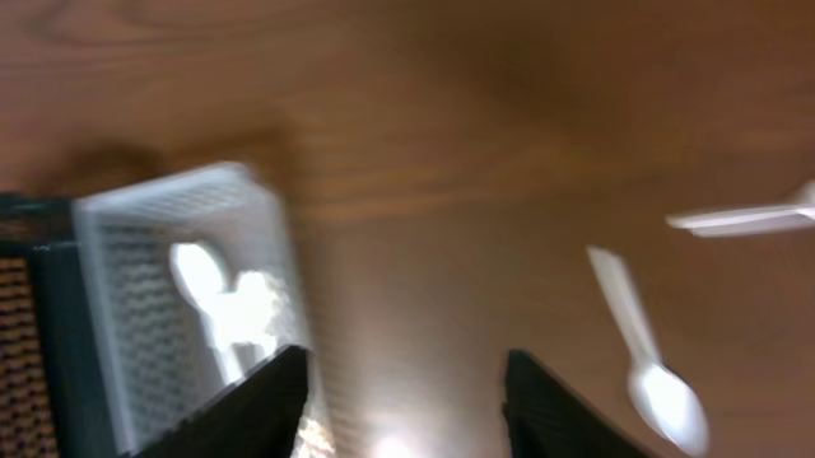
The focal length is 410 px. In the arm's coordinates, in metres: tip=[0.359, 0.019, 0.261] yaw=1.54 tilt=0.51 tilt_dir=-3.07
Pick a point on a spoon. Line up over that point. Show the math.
Spoon: at (666, 401)
Going straight down, the gripper lands at: (421, 291)
Error right in the image ≈ 0.208 m
Error up in the image ≈ -0.091 m
Image right, in the arm's axes = (cos(yaw), sin(yaw)) = (cos(1.54), sin(1.54)) = (0.031, 1.000)
Image up, in the arm's axes = (-sin(yaw), cos(yaw)) = (-1.000, 0.031)
Move = error right × image right + error up × image up = 0.208 × (0.031, 1.000) + (-0.091) × (-1.000, 0.031) = (0.097, 0.205) m
New position = tip + move = (0.359, 0.019) + (0.097, 0.205) = (0.456, 0.224) m
Distance to move = √(0.097² + 0.205²) = 0.227 m
Lined up before moving (within 0.02 m)? 0.227 ≥ 0.02, so no
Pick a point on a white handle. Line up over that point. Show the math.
White handle: at (618, 288)
Going straight down, the gripper lands at: (421, 291)
Error right in the image ≈ 0.171 m
Error up in the image ≈ 0.004 m
Image right, in the arm's axes = (cos(yaw), sin(yaw)) = (cos(1.54), sin(1.54)) = (0.031, 1.000)
Image up, in the arm's axes = (-sin(yaw), cos(yaw)) = (-1.000, 0.031)
Move = error right × image right + error up × image up = 0.171 × (0.031, 1.000) + 0.004 × (-1.000, 0.031) = (0.001, 0.171) m
New position = tip + move = (0.359, 0.019) + (0.001, 0.171) = (0.360, 0.190) m
Distance to move = √(0.001² + 0.171²) = 0.171 m
Lined up before moving (within 0.02 m)? 0.171 ≥ 0.02, so no
